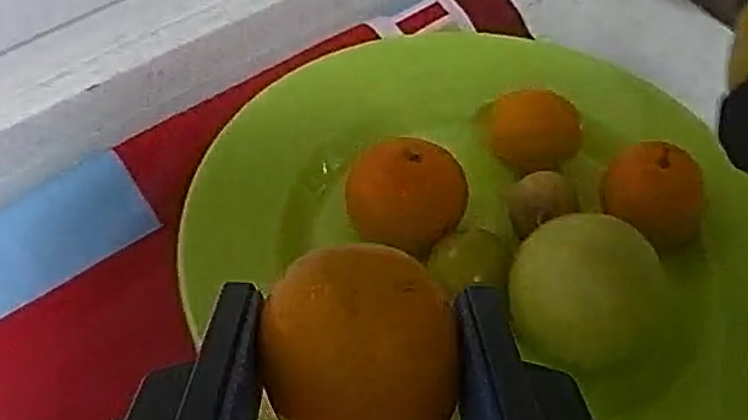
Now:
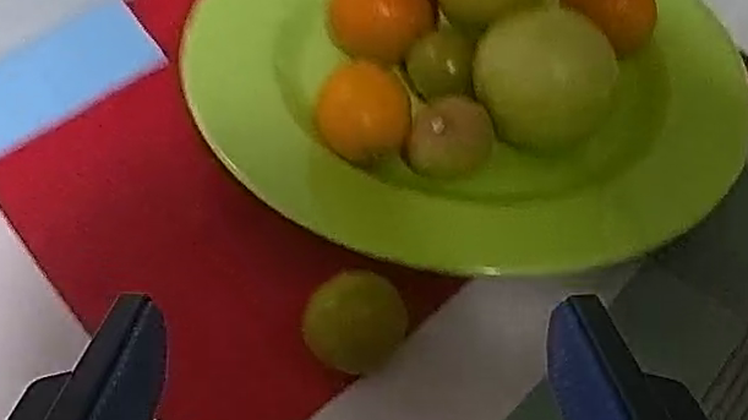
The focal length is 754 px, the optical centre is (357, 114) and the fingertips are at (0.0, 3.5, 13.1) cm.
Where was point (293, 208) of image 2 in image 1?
out of view
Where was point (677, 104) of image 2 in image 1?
[718, 303]
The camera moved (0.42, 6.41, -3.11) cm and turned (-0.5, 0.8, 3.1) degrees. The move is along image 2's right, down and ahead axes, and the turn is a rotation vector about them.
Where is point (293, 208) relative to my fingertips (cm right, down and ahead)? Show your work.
In image 1: out of view, so can't triangulate
Depth by eye: about 22.1 cm
Right of the camera = (x - centre x) * depth / focal length = (293 - 357) * 22.1 / 754 = -1.9 cm
Down from the camera = (y - centre y) * depth / focal length = (208 - 114) * 22.1 / 754 = 2.8 cm
From the fingertips = (right, down, depth) - fingertips = (-1.9, 2.8, 22.1) - (0.0, 3.5, 13.1) = (-1.9, -0.7, 9.0) cm
Between the fingers? no
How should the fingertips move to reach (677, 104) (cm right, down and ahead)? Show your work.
In image 1: (718, 303)
Lens distortion: too large to triangulate
Depth by eye: about 27.0 cm
Right of the camera: about 12.3 cm
Down from the camera: about -0.4 cm
From the fingertips = (right, down, depth) - fingertips = (12.3, -0.4, 27.0) - (0.0, 3.5, 13.1) = (12.3, -3.9, 13.9) cm
Between the fingers? no
